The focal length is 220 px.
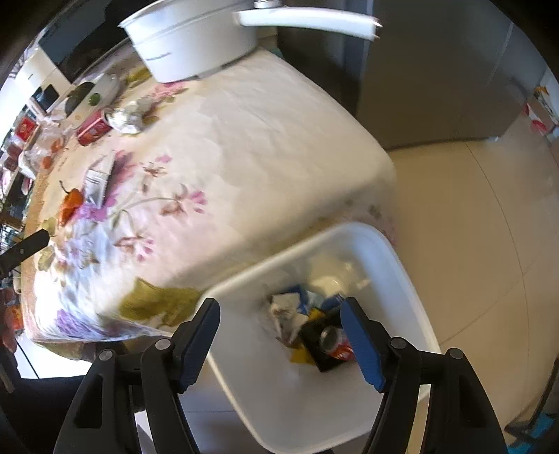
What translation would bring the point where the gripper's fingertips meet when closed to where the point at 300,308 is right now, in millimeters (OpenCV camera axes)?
(35, 80, 256)

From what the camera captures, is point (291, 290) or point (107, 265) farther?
point (291, 290)

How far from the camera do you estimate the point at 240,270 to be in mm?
212

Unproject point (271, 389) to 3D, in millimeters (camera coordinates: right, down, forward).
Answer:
(-13, 213, 266)

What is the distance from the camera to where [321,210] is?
0.185m

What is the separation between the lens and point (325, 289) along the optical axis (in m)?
0.440

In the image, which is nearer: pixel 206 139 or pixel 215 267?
pixel 215 267

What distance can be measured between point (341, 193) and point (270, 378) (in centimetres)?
28.9

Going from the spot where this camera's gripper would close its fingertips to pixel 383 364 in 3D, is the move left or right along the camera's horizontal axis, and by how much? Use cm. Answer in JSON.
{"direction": "right", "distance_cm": 3.6}

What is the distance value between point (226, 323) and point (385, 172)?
0.833 feet

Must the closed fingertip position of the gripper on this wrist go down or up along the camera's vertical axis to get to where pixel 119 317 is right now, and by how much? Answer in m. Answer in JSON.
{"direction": "down", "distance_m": 0.048}

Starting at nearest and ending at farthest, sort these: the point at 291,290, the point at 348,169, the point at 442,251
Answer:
the point at 348,169 → the point at 291,290 → the point at 442,251

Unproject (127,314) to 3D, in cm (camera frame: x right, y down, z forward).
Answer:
(-17.6, 7.9, 19.1)

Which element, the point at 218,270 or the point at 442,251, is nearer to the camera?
the point at 218,270

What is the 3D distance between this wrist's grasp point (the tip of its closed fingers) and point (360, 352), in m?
0.059

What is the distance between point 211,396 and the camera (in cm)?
42.0

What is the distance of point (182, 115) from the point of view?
0.232 metres

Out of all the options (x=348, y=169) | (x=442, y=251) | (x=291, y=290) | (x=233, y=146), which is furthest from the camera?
(x=442, y=251)

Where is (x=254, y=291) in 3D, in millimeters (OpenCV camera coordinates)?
(-35, 61, 279)

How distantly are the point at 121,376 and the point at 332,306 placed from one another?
39.6 cm

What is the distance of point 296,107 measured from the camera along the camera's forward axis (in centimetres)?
20.8

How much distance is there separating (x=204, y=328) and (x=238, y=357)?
18.7 centimetres

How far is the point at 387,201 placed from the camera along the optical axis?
221mm

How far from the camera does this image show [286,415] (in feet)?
0.761

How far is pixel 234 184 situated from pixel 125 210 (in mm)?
137

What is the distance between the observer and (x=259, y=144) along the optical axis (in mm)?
196

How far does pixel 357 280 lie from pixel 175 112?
37.9 centimetres
